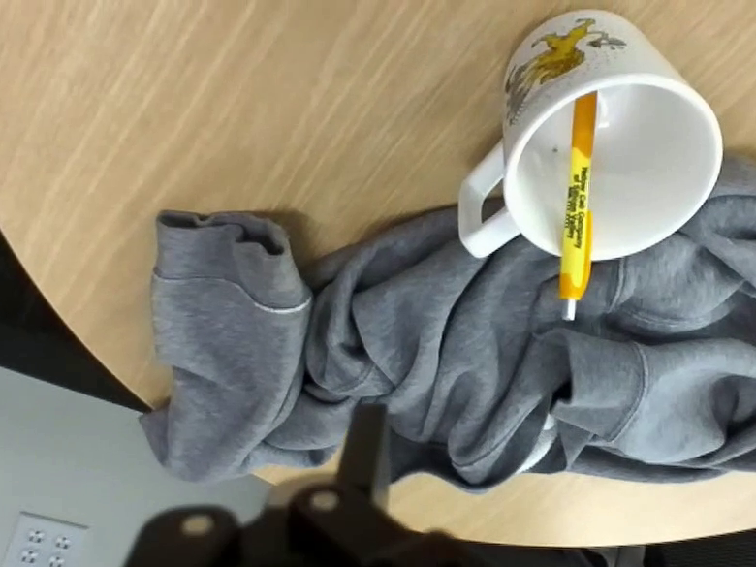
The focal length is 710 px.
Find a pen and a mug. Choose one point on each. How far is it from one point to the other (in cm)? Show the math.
Pen: at (577, 204), depth ≈ 31.3 cm
Mug: at (656, 160), depth ≈ 33.4 cm
Gap across the image ≈ 4.8 cm
Depth gap = 33.4 - 31.3 = 2.1 cm
Straight-line distance = sqrt(gap across the image^2 + depth gap^2) = sqrt(4.8^2 + 2.1^2) = 5.2 cm
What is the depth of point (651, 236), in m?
0.33
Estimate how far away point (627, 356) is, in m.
0.40
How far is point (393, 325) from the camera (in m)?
0.40
